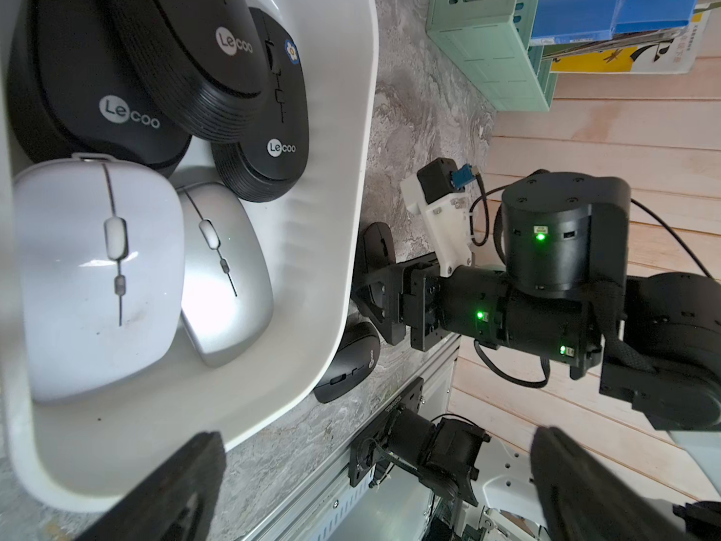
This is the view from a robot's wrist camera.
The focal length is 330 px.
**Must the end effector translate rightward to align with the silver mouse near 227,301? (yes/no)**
no

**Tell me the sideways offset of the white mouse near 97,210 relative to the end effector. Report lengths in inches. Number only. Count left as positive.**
+3.9

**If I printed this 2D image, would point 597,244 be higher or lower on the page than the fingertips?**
higher

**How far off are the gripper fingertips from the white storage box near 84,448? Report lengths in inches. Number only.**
4.9

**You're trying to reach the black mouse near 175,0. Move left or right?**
left

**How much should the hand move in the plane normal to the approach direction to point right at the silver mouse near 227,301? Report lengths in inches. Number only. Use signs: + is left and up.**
+3.4, -0.9

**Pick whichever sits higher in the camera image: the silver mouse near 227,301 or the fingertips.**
the silver mouse near 227,301

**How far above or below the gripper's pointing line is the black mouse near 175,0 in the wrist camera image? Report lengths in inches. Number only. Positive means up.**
+4.4

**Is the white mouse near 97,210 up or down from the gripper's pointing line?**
up

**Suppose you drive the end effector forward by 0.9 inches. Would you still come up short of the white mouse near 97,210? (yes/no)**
yes

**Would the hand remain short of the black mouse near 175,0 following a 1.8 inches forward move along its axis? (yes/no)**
yes

